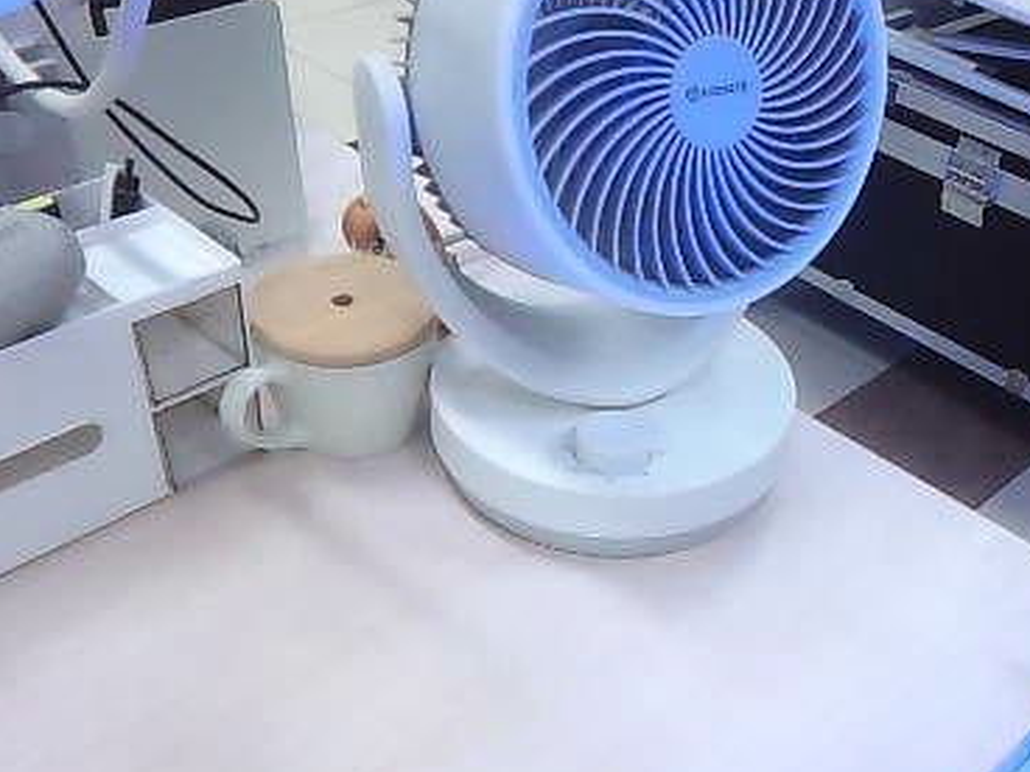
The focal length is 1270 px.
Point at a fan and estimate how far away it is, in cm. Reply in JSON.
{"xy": [636, 93], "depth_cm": 53.2}
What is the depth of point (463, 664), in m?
0.610
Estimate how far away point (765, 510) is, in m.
0.712
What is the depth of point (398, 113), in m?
0.588
